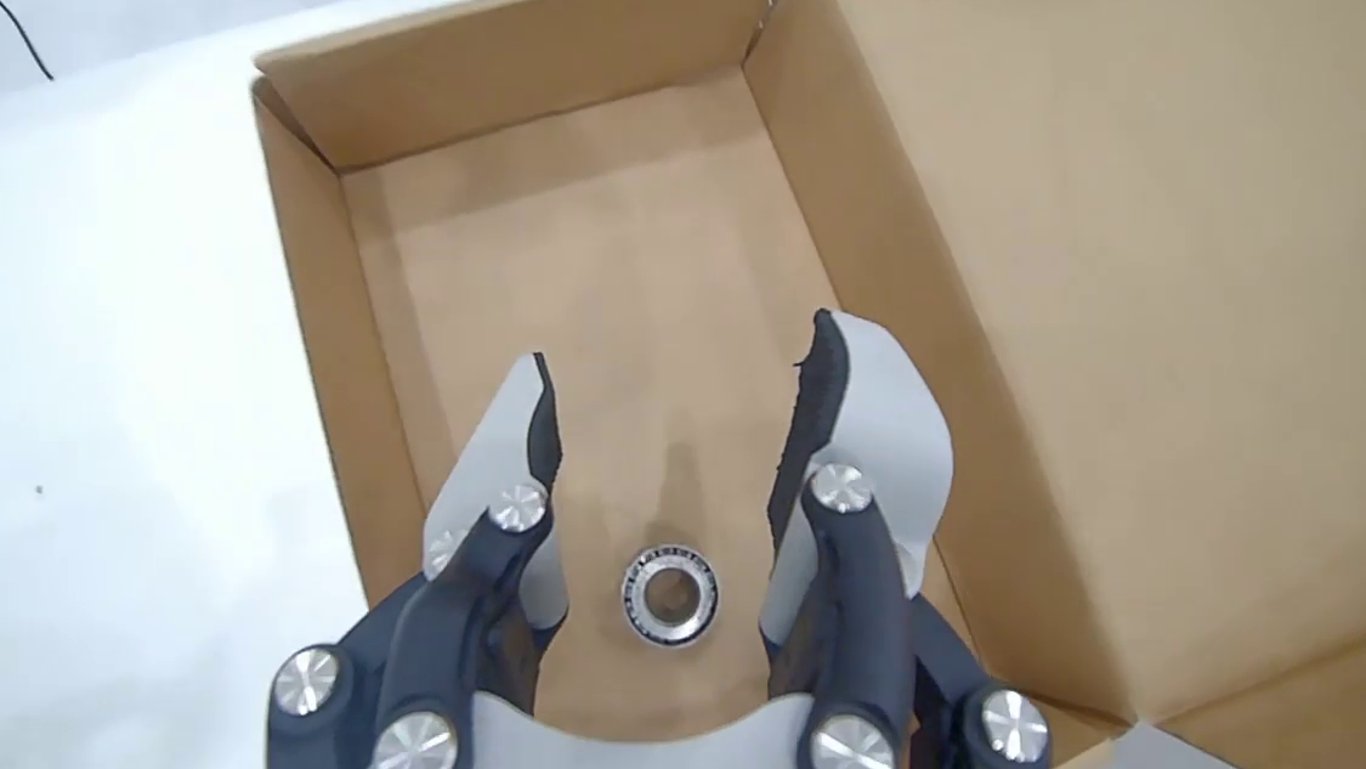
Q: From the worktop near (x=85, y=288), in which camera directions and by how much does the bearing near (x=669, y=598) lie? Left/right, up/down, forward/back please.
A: 25.9 centimetres to the right, 12.3 centimetres down, 2.1 centimetres back
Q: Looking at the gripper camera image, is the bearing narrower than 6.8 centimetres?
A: Yes
